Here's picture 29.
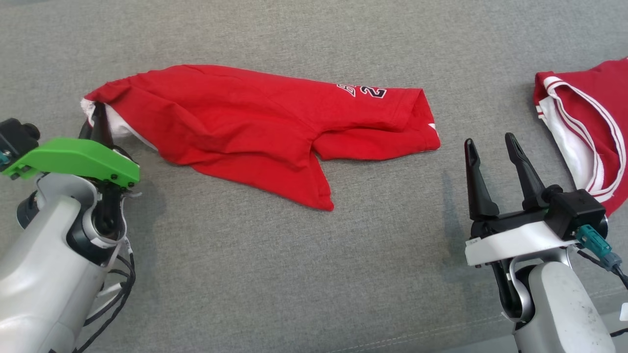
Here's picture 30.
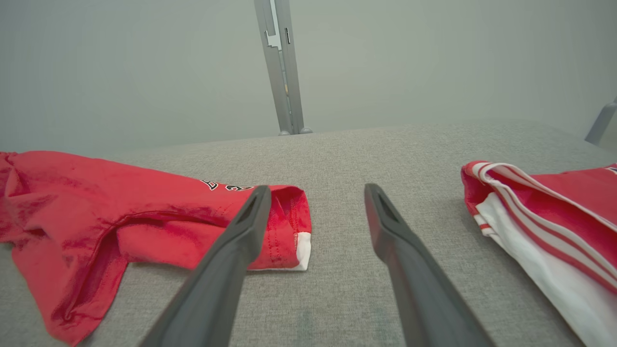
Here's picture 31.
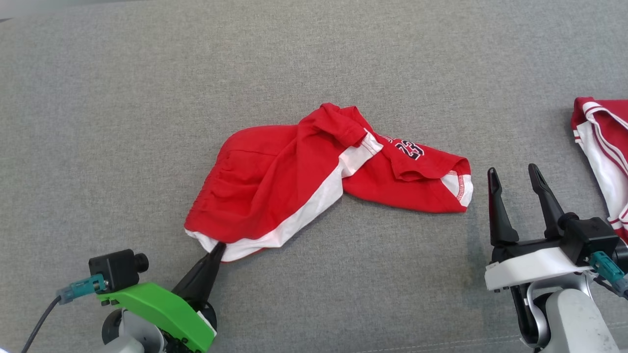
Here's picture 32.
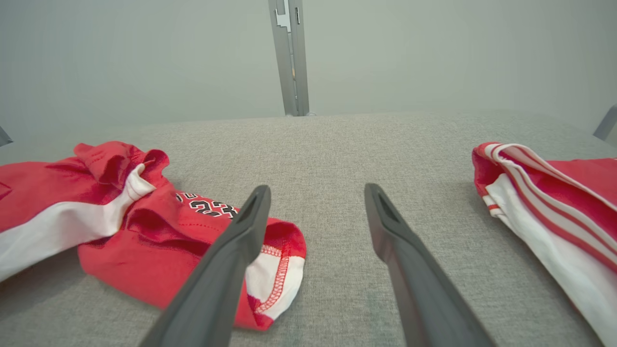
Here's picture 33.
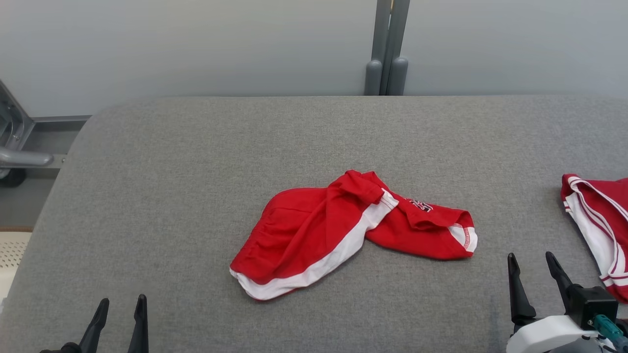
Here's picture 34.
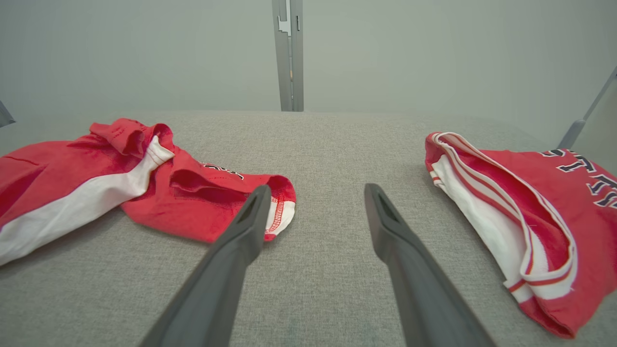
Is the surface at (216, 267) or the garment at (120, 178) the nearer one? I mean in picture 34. the surface at (216, 267)
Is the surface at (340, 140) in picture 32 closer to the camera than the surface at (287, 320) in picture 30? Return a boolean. false
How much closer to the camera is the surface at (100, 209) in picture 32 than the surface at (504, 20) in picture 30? 0.389 m
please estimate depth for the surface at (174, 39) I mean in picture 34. approx. 0.648 m
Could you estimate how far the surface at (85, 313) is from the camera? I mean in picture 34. approx. 0.161 m
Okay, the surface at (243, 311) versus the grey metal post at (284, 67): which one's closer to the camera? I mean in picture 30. the surface at (243, 311)
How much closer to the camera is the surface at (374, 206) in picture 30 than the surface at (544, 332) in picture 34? 0.061 m
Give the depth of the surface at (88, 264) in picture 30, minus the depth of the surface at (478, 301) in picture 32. 0.029 m
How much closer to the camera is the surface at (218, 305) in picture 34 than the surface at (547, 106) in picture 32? 0.613 m
